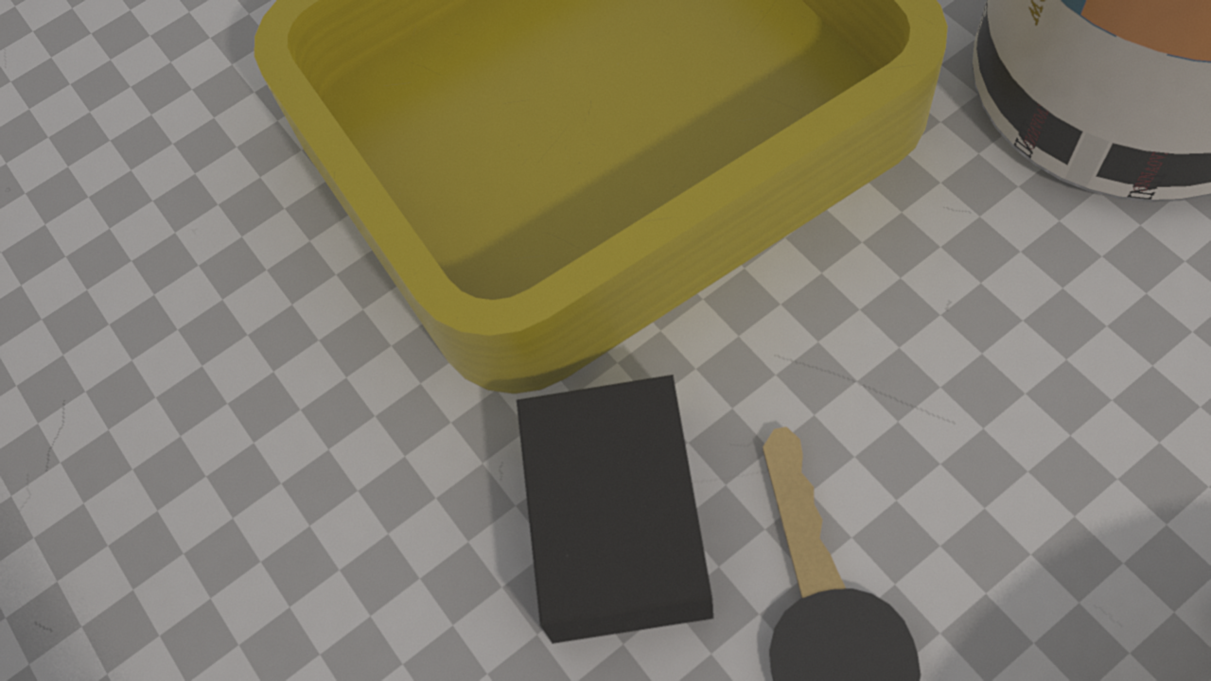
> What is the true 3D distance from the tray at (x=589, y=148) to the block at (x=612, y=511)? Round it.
Roughly 9 cm in a straight line.
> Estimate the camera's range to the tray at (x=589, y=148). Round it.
I'd say 25 cm.
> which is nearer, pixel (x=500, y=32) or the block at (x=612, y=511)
That's the block at (x=612, y=511).
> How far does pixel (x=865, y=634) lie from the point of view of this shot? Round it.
It's roughly 20 cm from the lens.
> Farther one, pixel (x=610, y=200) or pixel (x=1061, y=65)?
Pixel (x=610, y=200).
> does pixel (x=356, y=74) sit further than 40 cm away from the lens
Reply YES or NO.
NO
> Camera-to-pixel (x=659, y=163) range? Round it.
Looks like 24 cm.
